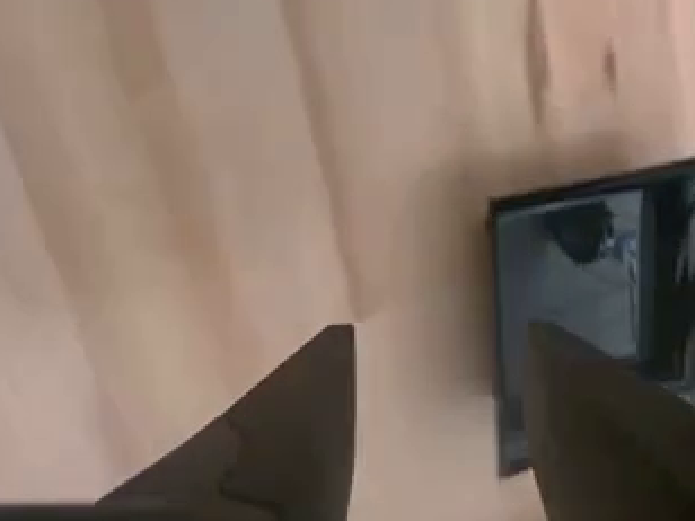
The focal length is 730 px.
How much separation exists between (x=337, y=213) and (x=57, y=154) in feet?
0.169

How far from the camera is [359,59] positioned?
13.7 cm

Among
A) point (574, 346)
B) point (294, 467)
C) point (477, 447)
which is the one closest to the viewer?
point (294, 467)

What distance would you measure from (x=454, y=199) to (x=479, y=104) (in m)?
0.020

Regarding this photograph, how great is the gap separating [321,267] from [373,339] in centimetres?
2.1

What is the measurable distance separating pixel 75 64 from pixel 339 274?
0.204 feet

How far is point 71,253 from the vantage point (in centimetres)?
12.9

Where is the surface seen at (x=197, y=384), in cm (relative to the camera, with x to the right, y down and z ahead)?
(-2.9, 2.4, 14.4)

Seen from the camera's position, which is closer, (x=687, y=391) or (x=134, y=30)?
(x=134, y=30)

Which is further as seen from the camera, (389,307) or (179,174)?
(389,307)

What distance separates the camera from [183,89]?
127 mm

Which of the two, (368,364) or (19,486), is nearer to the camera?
(19,486)

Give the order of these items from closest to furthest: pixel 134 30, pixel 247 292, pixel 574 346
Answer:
pixel 574 346 → pixel 134 30 → pixel 247 292

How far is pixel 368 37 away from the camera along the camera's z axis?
137 mm

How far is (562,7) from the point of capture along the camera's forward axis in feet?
0.488

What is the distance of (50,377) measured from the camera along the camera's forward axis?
133 mm

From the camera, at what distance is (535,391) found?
3.99 inches

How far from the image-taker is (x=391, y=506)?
17.0 cm

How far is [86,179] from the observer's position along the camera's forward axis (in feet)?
0.414

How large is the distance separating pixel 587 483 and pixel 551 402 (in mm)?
13

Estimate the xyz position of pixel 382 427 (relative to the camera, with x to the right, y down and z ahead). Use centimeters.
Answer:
(0.8, 3.7, 16.3)

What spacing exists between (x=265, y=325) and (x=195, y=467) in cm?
8.2

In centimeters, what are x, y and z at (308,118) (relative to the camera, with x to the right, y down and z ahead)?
(-0.7, -2.7, 13.7)
